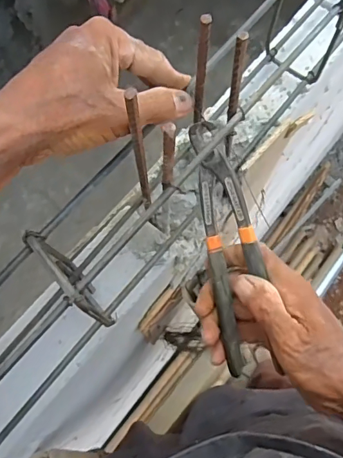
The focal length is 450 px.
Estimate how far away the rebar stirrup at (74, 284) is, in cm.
36.3
